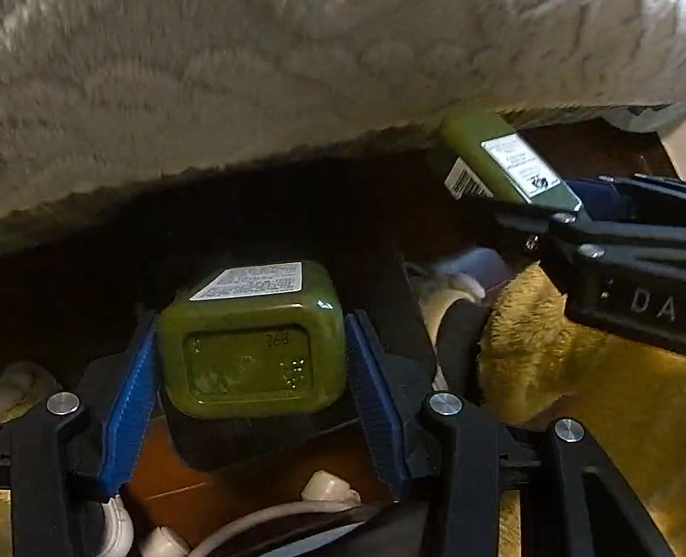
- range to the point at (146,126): 6 inches
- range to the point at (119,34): 4 inches
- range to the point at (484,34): 7 inches
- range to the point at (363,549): 11 inches
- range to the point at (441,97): 8 inches
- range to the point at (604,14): 7 inches
